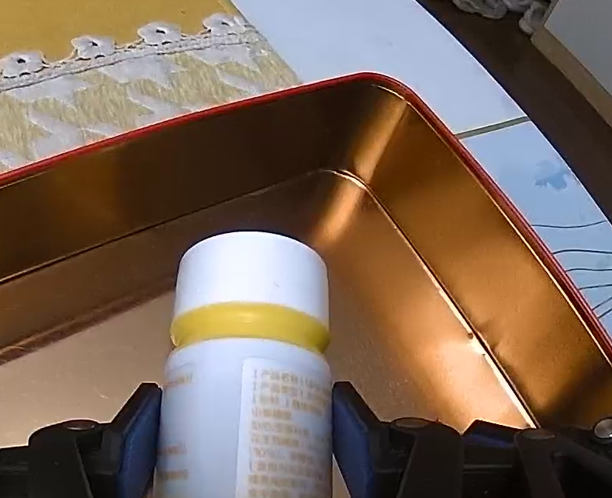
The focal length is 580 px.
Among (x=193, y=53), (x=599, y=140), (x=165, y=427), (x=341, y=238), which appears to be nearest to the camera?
(x=165, y=427)

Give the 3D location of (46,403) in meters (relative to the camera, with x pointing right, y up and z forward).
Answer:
(-0.079, -0.048, 0.162)

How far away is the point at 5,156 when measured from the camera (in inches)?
8.31

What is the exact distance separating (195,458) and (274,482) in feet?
0.057

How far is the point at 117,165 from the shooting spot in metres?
0.161

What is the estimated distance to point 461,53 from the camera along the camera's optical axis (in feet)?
1.115

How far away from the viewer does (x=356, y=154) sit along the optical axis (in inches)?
8.64

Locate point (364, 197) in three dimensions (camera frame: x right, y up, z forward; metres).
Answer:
(0.023, 0.020, 0.232)

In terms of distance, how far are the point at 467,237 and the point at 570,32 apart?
6.193 feet

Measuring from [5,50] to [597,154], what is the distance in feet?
5.702

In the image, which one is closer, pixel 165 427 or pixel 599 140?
pixel 165 427

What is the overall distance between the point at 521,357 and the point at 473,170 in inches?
2.71

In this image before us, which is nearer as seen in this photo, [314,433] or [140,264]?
[314,433]

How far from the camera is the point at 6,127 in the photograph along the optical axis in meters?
0.218

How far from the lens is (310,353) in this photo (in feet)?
0.452

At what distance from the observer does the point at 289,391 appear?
127mm

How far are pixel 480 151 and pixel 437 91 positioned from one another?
45 millimetres

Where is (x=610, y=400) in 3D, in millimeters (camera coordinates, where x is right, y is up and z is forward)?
(98, -47, 162)

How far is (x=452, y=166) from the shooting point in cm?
18.8

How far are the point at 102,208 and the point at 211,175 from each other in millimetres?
40

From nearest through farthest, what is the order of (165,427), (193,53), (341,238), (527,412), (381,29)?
(165,427), (527,412), (341,238), (193,53), (381,29)

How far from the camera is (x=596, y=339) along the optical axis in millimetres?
160

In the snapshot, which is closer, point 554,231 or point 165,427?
point 165,427
